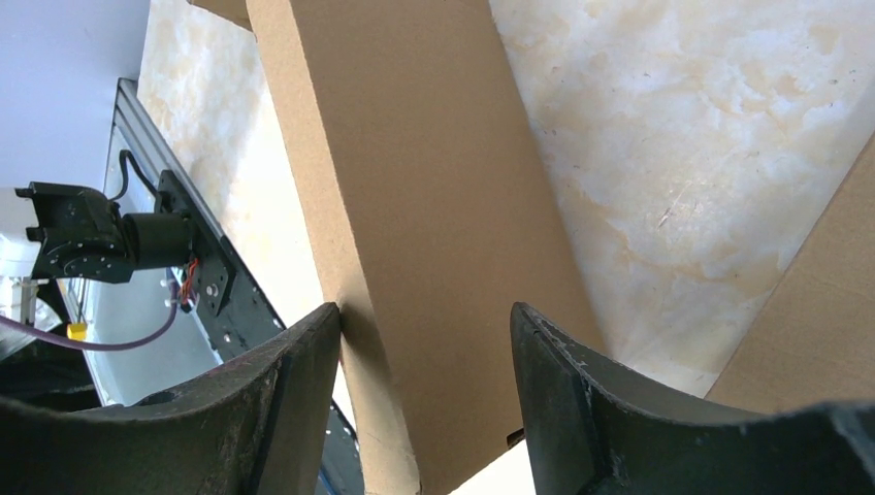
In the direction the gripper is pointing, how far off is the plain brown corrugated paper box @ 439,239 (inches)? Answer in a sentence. The along-axis distance from the fingertips to the plain brown corrugated paper box @ 439,239 works out to 1.0 in.
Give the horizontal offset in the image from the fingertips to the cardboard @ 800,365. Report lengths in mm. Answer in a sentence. I need to move sideways to line up with the cardboard @ 800,365, and the move is 126 mm to the right.
